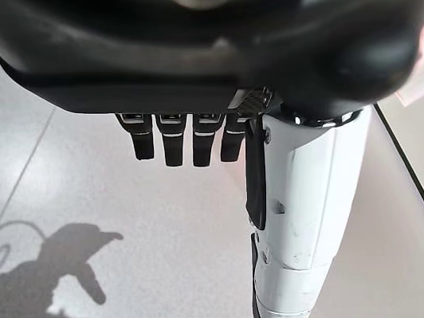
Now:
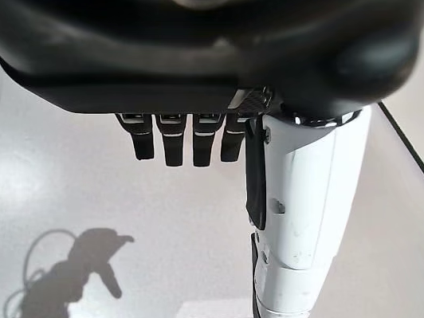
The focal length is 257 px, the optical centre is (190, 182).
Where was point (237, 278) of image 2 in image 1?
out of view
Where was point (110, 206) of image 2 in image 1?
[142, 224]
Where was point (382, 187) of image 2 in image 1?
[422, 286]
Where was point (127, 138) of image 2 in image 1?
hidden
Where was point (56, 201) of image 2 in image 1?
[91, 202]
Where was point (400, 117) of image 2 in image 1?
out of view
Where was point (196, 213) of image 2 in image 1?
[228, 259]
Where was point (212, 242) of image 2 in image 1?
[239, 297]
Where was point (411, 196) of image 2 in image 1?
out of view
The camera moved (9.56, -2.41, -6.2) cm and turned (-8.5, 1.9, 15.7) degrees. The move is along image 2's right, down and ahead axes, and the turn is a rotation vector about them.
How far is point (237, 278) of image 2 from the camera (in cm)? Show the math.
In image 1: out of view, so can't triangulate
Depth ~ 70.5 cm
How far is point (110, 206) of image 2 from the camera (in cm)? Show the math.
In image 1: (142, 224)
Lens distortion: small
Corrected for the turn = (142, 224) rotated by (8.5, -1.9, -15.7) degrees = (142, 199)
Parallax in x = 142 - 110 = 32 px
Pixels from centre = 142 - 190 = -48 px
Depth = (focal length * move right - pixels from centre * move ahead) / parallax = (257 * 9.56 - (-48) * (-6.2)) / 32 = (2456.92 - 297.6) / 32 = 2159.32 / 32 = 67.5 cm
